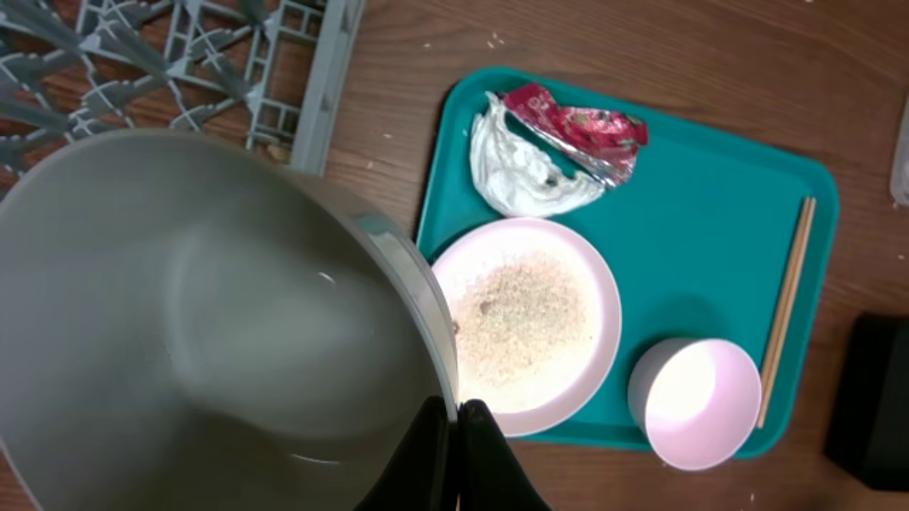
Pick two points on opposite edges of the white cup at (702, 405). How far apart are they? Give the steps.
True span ≈ 11.8 cm
Edge pixels: (629, 405), (759, 405)
Span in pixels = 759 - 629 = 130 px
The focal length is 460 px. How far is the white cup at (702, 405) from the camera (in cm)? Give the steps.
Depth = focal length × true span / span in pixels = 460 × 11.8 / 130 = 41.8 cm
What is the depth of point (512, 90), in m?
0.379
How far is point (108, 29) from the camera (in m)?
0.304
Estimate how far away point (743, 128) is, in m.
0.444
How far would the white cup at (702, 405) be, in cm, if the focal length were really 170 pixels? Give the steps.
Depth = focal length × true span / span in pixels = 170 × 11.8 / 130 = 15.4 cm
